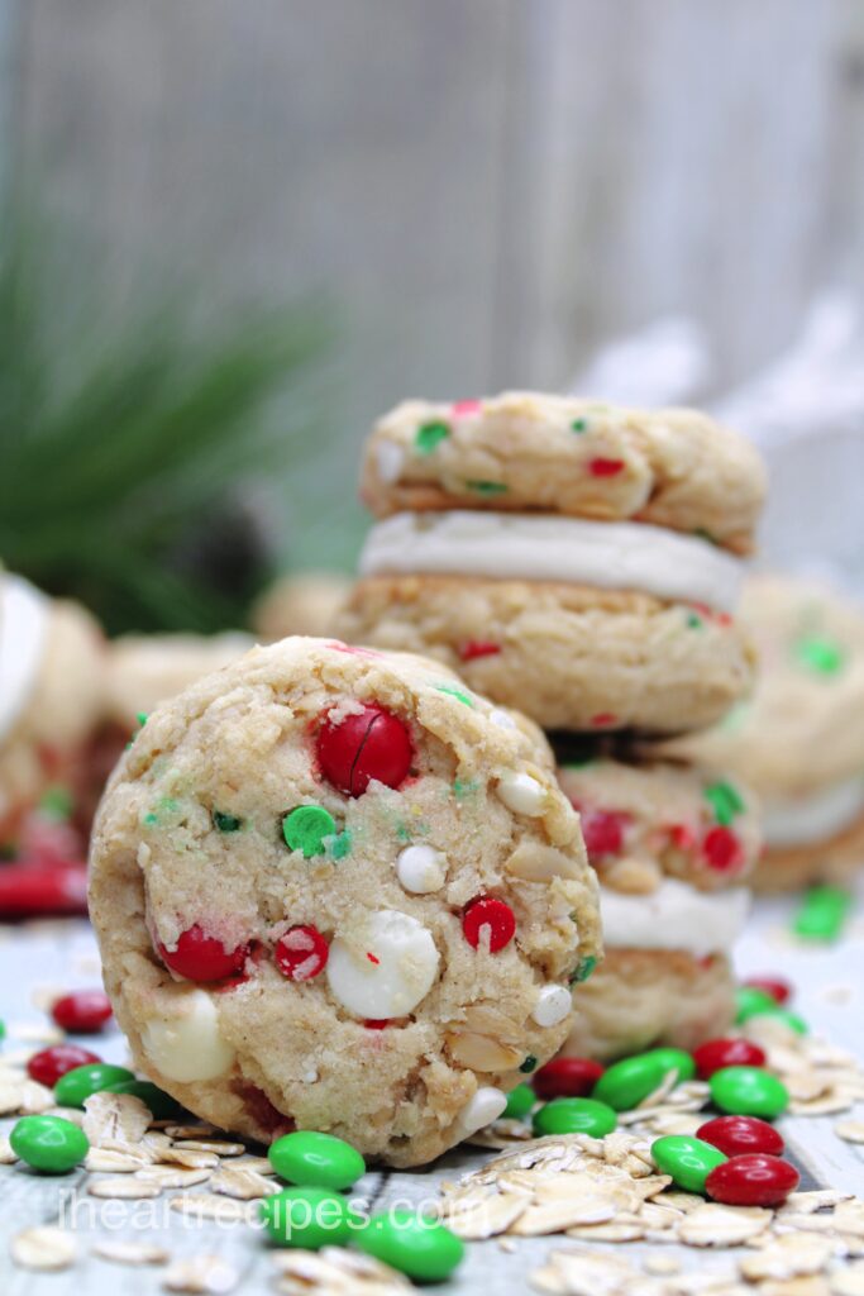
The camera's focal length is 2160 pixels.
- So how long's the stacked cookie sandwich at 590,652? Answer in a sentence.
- The true length of the stacked cookie sandwich at 590,652, not its pixel size, is 4.3 inches.
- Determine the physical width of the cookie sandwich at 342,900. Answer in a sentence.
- A grasp on the cookie sandwich at 342,900 requires a jaw opening of about 2.8 inches.
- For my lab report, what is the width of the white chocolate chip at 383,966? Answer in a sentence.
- For the white chocolate chip at 383,966, the width is 0.5 inches.
